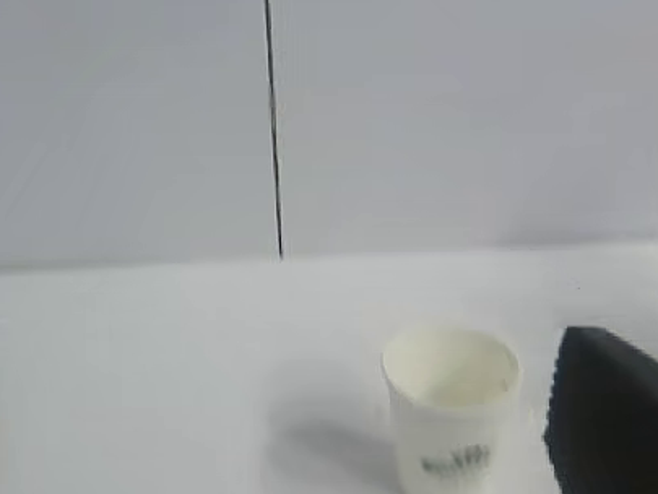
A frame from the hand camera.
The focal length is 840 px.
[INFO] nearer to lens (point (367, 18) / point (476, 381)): Point (476, 381).
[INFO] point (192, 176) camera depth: 797 millimeters.
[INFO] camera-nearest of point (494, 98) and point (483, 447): Point (483, 447).
